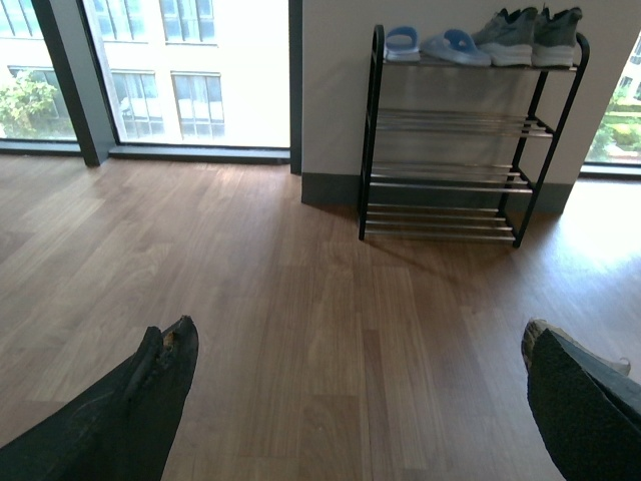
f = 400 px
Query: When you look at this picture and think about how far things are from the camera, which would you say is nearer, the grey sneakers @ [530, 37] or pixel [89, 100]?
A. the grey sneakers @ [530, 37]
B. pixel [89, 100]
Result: A. the grey sneakers @ [530, 37]
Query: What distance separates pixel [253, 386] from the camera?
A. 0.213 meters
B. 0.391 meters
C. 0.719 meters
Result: C. 0.719 meters
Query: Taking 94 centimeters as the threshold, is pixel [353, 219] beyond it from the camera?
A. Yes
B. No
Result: A. Yes
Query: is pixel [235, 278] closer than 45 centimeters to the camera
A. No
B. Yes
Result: A. No
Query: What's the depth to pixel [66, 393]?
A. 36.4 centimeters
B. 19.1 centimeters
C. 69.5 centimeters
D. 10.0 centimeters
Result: C. 69.5 centimeters
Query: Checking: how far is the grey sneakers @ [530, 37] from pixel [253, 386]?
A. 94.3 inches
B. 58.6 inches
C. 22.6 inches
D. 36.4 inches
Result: D. 36.4 inches
